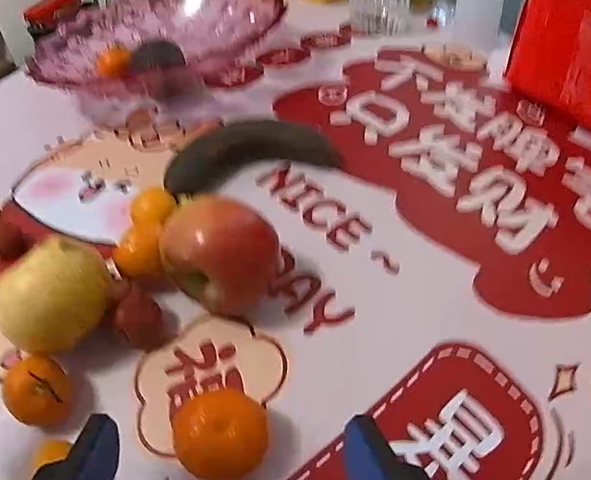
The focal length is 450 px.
Question: Work out how far the spot at 137,426 is from the camera's viewpoint. Give it in centimeters. Round it. Just the number.
Answer: 21

Question: Work out how far the spot at 127,1 is from the camera's viewpoint. Give it in centimeters. Round it. Just the number.
Answer: 48

Question: Work out how far the spot at 100,169 is from the camera's viewpoint. Give it in centimeters. Round it. Just the number.
Answer: 35

